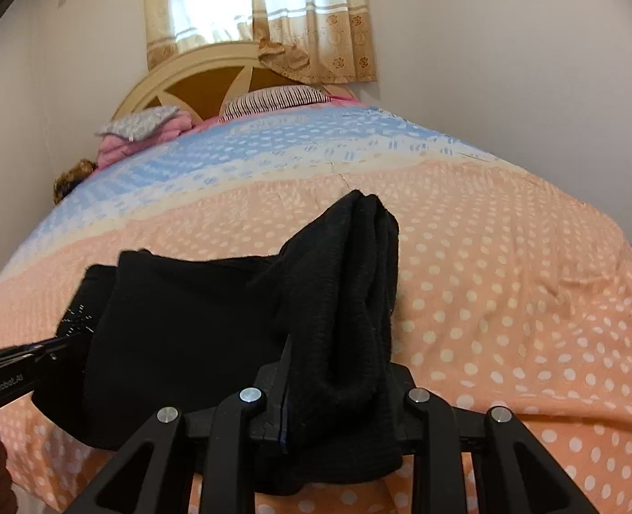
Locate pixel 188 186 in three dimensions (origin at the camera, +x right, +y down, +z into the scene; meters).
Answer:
(-0.263, -0.146, 0.524)

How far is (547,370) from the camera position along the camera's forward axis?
13.6 cm

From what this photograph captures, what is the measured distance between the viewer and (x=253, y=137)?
79.9 cm

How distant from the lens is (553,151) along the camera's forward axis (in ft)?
2.577

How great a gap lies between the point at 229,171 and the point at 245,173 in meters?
0.052

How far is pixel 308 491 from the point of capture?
4.76 inches

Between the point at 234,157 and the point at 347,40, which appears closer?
the point at 234,157

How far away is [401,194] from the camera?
34.7 centimetres

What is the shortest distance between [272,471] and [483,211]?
1.071ft

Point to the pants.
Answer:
(183, 328)

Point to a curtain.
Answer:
(260, 11)

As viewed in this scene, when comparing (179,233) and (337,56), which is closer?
(179,233)

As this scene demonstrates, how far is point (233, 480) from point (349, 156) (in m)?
0.543

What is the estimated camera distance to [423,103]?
62.59 inches

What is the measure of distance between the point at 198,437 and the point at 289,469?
3.2 centimetres

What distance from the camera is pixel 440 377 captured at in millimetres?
154

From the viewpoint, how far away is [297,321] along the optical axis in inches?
4.12

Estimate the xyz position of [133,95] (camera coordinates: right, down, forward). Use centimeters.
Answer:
(-122.9, -108.6, 134.7)
